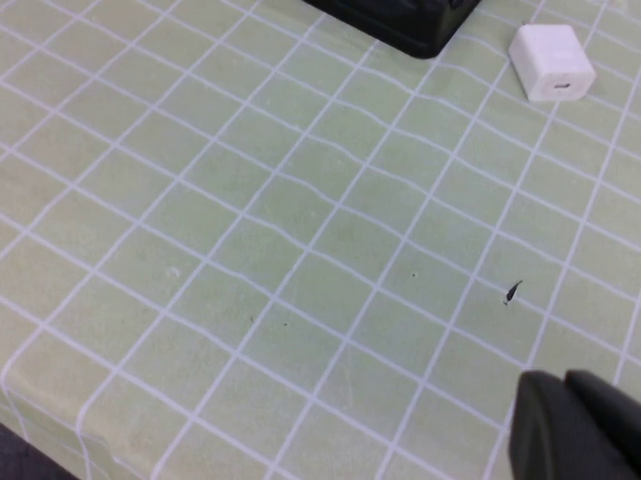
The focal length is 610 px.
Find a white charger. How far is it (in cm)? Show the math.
Location: (551, 60)
Edge pixels: (533, 24), (568, 100)
Size in pixels = √((568 - 533)² + (100 - 24)²) = 84 px
Actual size ≈ 6.6 cm
Distance from the camera = focal length × actual size / size in pixels = 610 × 6.6 / 84 = 47.9 cm
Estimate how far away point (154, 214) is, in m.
0.38
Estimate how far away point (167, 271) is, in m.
0.36
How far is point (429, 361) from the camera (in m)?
0.35
